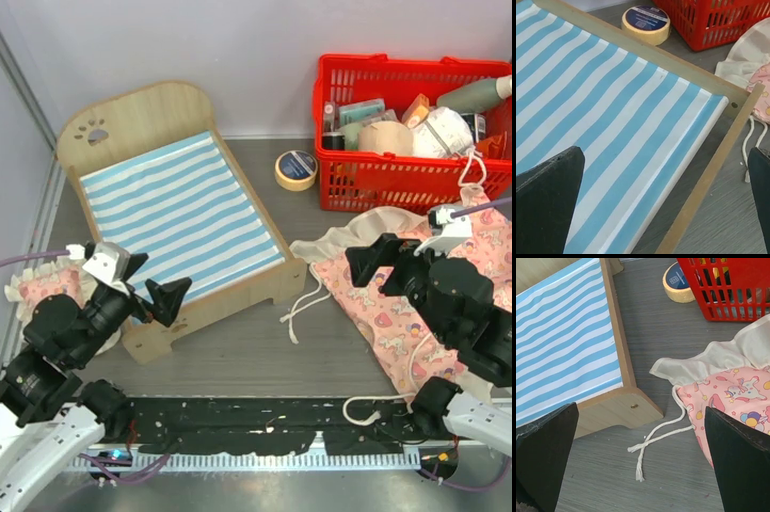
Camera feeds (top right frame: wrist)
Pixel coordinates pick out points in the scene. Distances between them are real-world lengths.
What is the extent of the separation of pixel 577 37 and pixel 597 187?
278mm

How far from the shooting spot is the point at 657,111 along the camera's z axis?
409 millimetres

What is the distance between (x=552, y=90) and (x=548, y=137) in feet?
0.271

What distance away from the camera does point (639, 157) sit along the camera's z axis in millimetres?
367

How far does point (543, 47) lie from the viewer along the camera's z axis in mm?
485

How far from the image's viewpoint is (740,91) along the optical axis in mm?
398

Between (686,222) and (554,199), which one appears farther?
(686,222)

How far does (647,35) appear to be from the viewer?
0.607 meters

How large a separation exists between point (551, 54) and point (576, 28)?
0.232 feet

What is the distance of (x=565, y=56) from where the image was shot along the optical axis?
1.554ft

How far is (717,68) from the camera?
1.922 ft

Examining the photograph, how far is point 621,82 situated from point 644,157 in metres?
0.136

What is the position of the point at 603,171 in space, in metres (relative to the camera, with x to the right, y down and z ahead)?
(-0.047, 0.054, 0.358)

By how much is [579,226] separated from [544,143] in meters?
0.126

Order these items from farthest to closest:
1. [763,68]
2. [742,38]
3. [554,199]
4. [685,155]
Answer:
[742,38], [763,68], [685,155], [554,199]

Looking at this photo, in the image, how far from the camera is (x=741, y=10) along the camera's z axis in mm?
564

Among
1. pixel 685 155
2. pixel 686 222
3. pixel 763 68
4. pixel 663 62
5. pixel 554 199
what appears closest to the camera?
pixel 554 199

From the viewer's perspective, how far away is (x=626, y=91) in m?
0.432

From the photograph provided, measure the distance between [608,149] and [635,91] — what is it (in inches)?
4.13

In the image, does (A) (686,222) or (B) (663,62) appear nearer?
(A) (686,222)

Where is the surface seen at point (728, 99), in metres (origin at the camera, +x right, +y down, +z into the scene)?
(0.127, -0.041, 0.410)

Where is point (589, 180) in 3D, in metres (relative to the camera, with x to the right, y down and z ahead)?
(-0.063, 0.064, 0.351)

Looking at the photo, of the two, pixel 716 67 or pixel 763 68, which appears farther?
pixel 716 67
